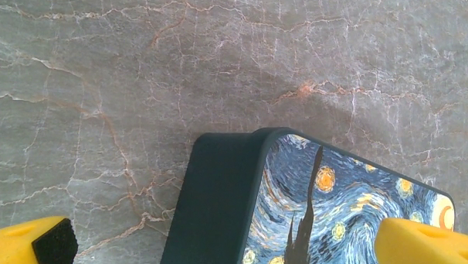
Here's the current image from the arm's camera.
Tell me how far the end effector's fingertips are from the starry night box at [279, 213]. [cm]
4.4
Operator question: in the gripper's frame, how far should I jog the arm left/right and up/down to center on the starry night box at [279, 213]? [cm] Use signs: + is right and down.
(2.4, 2.1)
